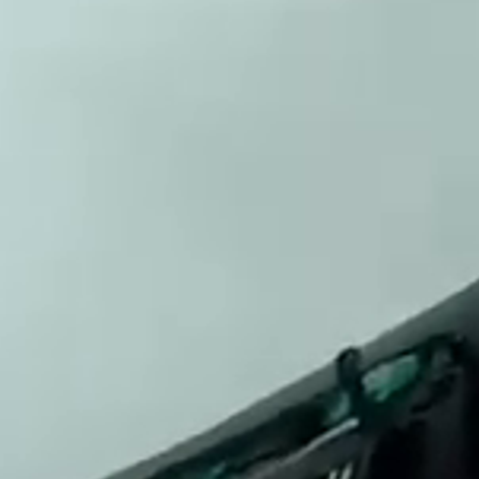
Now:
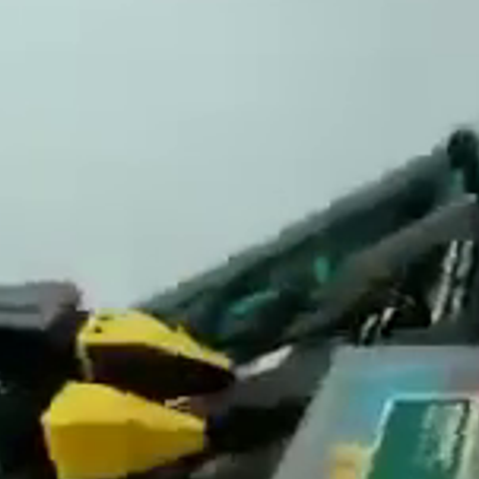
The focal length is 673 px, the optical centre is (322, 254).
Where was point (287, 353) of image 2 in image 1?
out of view
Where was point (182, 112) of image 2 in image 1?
[83, 316]
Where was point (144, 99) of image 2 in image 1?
[45, 301]
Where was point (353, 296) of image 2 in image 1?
out of view
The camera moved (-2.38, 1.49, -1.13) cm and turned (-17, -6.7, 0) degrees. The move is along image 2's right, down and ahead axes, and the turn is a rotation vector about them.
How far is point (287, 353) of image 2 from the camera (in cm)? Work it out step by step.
Match in image 1: out of view, so can't triangulate
Depth ≈ 34.1 cm
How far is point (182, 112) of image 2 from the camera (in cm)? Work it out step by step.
Match in image 1: (83, 316)
Lens distortion: too large to triangulate
Depth ≈ 78.8 cm
